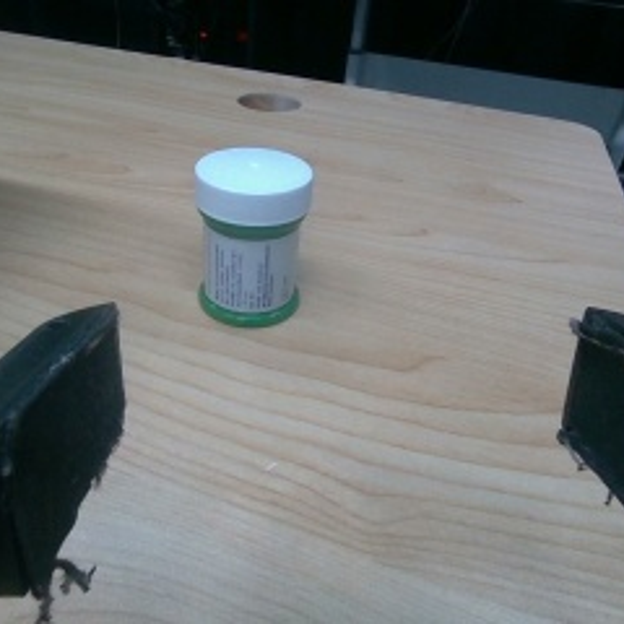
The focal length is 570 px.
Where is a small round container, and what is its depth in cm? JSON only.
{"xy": [253, 178], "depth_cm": 19.2}
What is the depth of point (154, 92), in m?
0.449
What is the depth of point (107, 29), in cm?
125.3
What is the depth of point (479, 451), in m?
0.172
